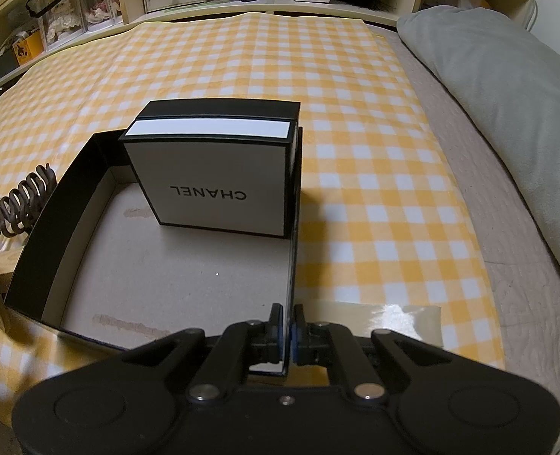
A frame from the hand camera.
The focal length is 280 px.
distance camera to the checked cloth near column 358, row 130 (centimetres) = 29.8
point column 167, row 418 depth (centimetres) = 4.3
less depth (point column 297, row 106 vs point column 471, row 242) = point column 297, row 106
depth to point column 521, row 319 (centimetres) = 18.1
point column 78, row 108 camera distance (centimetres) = 33.7
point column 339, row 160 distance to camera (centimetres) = 27.2
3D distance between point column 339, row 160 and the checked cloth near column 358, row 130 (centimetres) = 5.9
